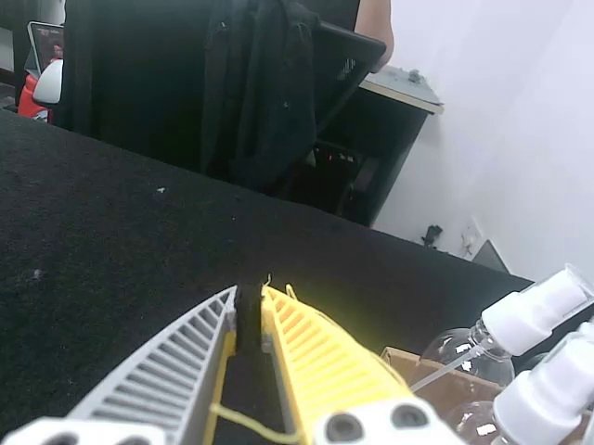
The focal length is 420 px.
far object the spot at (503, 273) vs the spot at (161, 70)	spot at (161, 70)
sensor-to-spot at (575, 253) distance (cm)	108.3
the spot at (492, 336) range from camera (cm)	18.9
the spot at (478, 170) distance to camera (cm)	184.0
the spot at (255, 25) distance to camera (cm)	56.8
